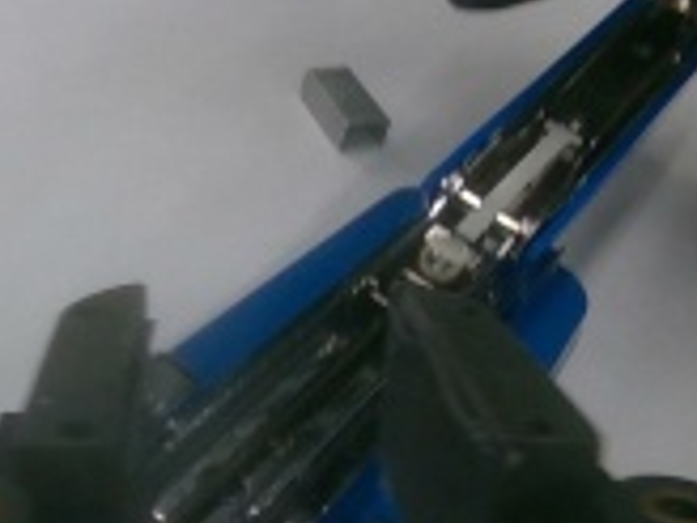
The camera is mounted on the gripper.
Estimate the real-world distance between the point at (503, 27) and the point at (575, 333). The real-world distance between the point at (503, 27) and the point at (575, 333) is approximately 14 cm.
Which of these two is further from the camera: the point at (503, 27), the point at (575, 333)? Between the point at (503, 27) and the point at (575, 333), the greater distance from the camera belongs to the point at (503, 27).
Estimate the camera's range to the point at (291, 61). Along the camera's viewing axis, the point at (291, 61) is 26 cm out.
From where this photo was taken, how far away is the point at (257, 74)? Along the camera's viewing axis, the point at (257, 74) is 25 cm out.
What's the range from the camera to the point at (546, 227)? Along the camera's viewing axis, the point at (546, 227) is 18 cm out.
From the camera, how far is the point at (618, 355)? The distance between the lens and the point at (618, 355) is 21 cm.
